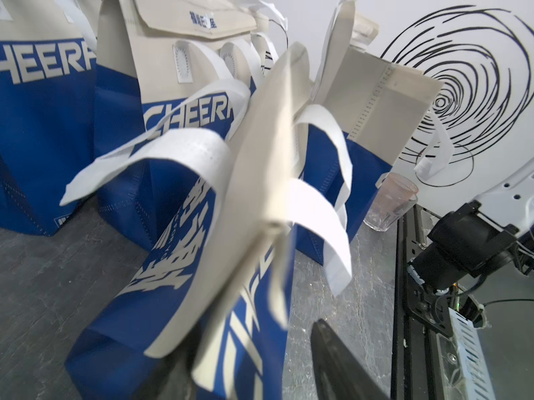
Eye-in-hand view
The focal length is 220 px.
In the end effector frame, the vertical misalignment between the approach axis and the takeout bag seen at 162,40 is 12 cm up.
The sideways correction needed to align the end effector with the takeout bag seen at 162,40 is 8 cm left.
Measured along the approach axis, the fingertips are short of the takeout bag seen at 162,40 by 17 cm.
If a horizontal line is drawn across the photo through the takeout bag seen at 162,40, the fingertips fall below it.
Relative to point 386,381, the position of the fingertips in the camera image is higher.
